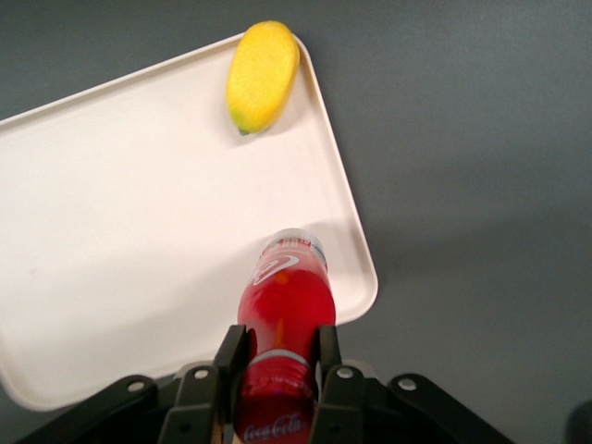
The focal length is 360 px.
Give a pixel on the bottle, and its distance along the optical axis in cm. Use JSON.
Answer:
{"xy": [285, 314], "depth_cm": 14.4}

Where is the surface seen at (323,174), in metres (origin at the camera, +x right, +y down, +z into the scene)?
(0.021, -0.043, 0.322)

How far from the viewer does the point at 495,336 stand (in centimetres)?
34.7

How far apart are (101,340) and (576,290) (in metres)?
0.467

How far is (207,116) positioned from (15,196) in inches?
7.74

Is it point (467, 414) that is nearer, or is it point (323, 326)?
point (467, 414)

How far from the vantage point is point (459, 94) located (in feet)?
1.015

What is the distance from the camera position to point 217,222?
0.331 meters

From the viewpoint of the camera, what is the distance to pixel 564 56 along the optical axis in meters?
0.303

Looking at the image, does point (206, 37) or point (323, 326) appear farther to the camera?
point (206, 37)

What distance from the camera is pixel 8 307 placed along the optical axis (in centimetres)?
34.7

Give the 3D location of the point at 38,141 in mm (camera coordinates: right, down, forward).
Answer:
(-237, -74, 320)

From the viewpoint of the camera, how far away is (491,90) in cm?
30.8

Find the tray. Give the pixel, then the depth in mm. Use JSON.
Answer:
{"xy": [140, 222], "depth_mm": 331}

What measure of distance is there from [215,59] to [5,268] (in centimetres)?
28.4

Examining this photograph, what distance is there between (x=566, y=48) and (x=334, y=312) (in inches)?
12.40

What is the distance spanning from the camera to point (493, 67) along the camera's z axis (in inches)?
12.01

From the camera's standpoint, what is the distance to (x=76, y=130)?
31.8 cm

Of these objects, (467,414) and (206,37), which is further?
(206,37)
